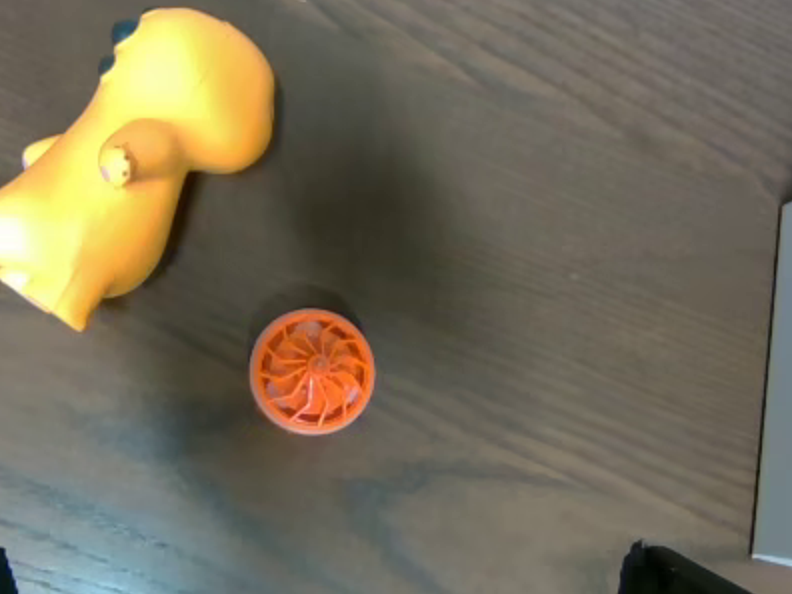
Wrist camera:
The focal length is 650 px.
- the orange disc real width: 5 cm
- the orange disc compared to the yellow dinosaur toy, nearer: The yellow dinosaur toy
